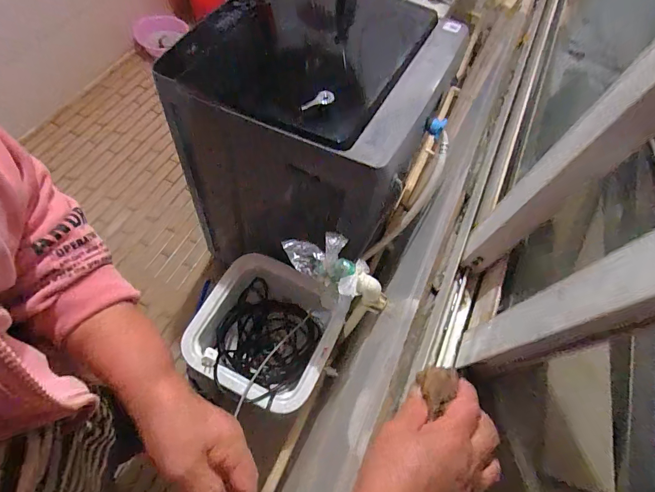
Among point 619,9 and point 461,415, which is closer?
point 461,415

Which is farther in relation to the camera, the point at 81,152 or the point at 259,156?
the point at 81,152

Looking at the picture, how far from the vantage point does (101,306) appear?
324 millimetres

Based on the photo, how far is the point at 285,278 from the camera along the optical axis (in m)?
1.07

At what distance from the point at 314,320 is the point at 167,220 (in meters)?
0.77

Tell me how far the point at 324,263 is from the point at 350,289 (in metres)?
0.09

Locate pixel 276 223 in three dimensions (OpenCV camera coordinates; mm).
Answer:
(-160, -70, 1160)

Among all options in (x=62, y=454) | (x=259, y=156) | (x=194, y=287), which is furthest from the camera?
(x=194, y=287)

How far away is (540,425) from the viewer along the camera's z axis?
1.361 ft

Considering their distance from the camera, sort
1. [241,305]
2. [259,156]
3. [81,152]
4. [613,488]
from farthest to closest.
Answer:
[81,152]
[241,305]
[259,156]
[613,488]

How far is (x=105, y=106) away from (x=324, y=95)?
138.4cm

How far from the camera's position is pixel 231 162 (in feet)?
3.10

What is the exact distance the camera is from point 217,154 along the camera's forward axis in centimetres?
90.9

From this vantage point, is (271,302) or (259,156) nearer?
(259,156)

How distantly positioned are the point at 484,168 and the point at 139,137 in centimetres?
153.9

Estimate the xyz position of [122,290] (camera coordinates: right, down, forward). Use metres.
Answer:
(-0.191, 0.041, 0.342)

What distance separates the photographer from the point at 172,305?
132.1 cm

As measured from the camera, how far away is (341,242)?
725 mm

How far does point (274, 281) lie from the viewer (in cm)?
107.3

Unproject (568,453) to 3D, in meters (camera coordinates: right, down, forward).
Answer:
(0.263, 0.226, 0.403)

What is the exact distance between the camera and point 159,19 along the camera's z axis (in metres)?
1.70

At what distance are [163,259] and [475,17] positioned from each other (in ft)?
6.64

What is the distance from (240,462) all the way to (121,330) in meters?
0.16
